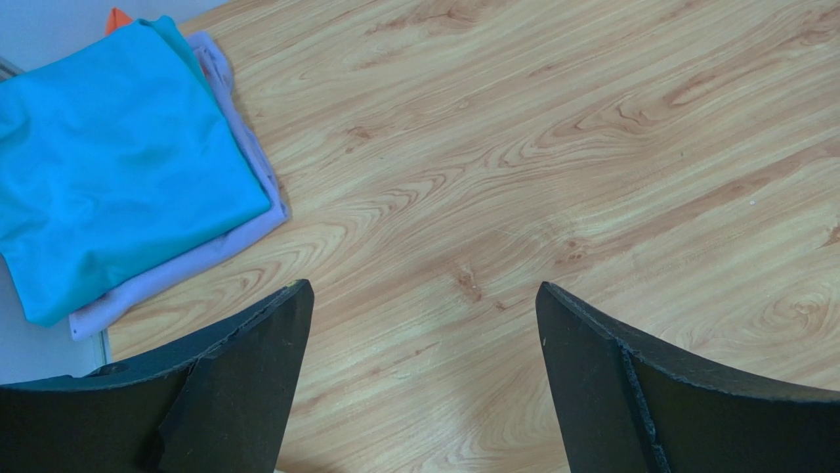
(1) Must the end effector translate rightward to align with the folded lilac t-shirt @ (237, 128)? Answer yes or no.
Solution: no
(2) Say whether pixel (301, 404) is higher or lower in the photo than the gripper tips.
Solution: In the photo, pixel (301, 404) appears lower than the gripper tips.
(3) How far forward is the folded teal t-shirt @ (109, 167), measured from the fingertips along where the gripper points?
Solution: Roughly 18.9 centimetres.
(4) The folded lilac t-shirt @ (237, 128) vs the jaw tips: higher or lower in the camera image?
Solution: In the camera image, the folded lilac t-shirt @ (237, 128) appears higher than the jaw tips.
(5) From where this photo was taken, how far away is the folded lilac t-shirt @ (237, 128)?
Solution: It's 40.2 centimetres away.
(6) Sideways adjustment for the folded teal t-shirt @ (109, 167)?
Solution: Just about 26.6 centimetres left.
